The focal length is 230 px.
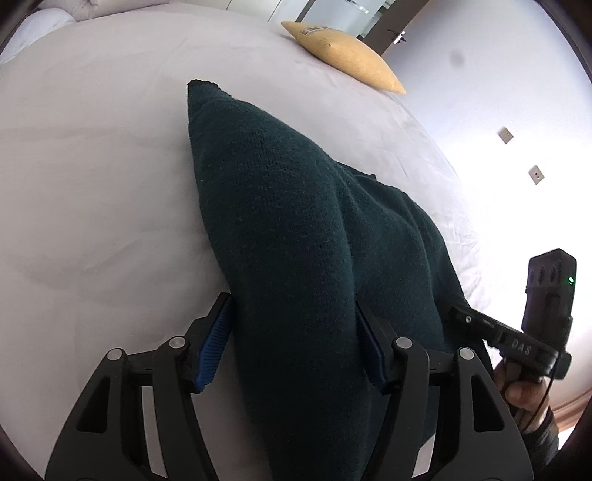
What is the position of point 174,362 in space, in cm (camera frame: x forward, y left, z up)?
(6.2, 4.0, -4.3)

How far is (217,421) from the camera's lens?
95 mm

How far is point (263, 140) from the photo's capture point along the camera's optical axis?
0.12m

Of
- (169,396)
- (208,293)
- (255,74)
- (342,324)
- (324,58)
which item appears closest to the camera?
(169,396)

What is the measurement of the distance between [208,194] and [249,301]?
0.209 feet

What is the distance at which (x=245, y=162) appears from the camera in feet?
0.37

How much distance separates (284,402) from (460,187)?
73.9 cm

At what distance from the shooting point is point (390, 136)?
1.457 ft

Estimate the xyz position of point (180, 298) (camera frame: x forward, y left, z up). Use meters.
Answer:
(0.123, 0.066, -0.036)

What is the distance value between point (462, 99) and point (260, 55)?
1.78 meters

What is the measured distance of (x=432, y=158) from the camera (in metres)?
0.55

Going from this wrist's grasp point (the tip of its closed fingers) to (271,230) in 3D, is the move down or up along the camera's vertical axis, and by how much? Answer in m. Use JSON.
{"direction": "up", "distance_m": 0.038}

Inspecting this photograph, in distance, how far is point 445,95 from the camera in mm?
1305

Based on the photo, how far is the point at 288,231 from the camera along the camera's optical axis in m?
0.10

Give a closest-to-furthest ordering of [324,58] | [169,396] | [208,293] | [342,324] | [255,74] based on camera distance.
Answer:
[169,396] < [342,324] < [208,293] < [255,74] < [324,58]

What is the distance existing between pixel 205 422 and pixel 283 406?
0.05 meters

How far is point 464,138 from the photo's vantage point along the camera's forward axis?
1246 mm

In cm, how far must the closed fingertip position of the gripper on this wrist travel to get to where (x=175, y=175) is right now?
12.8

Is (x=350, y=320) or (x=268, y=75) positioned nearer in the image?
(x=350, y=320)

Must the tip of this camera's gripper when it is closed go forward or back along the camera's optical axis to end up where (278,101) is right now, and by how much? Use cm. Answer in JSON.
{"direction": "forward", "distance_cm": 16.5}

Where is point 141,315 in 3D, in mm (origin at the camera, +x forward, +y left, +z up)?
(106, 86, -45)

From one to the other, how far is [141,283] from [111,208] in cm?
6.0

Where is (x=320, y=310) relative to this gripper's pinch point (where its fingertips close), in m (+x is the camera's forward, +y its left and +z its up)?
(-0.037, -0.013, 0.004)

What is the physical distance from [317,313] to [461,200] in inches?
23.62

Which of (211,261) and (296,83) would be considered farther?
(296,83)

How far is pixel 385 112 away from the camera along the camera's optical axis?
0.56 meters

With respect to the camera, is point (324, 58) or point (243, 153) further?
point (324, 58)
